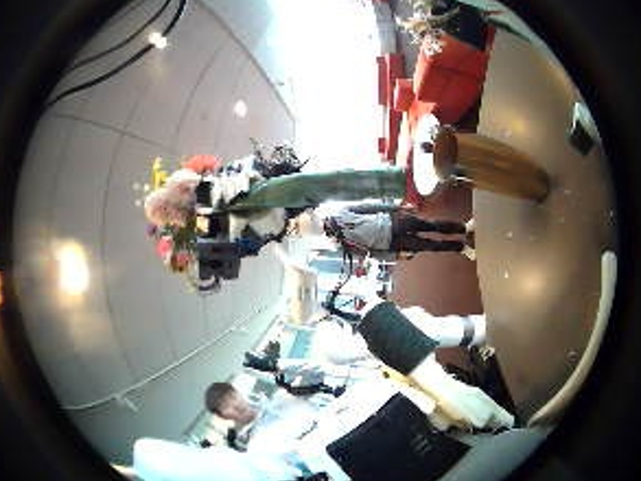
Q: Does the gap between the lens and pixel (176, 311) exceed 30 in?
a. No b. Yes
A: b
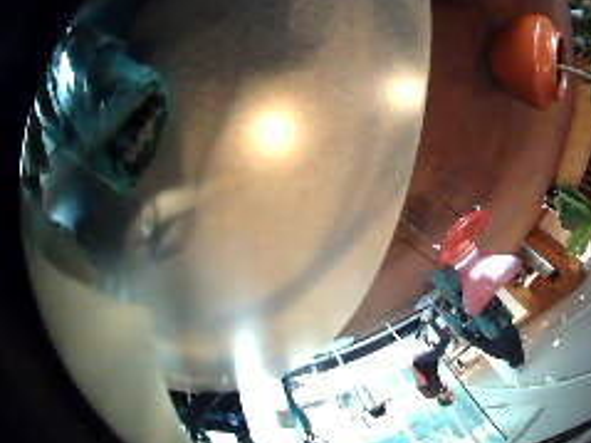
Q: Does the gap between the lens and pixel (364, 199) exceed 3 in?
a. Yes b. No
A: b
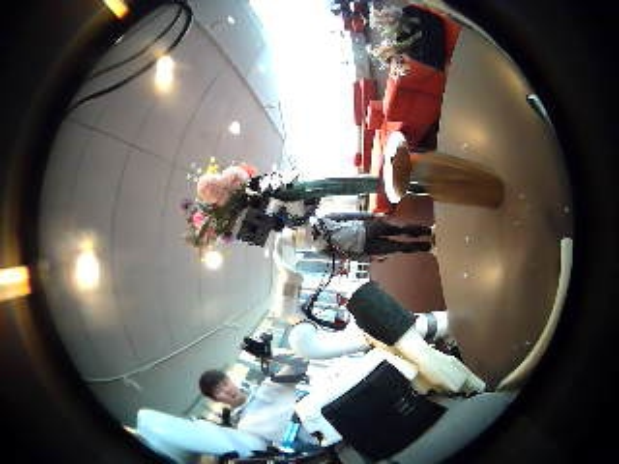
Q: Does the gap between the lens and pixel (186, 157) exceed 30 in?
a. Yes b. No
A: a
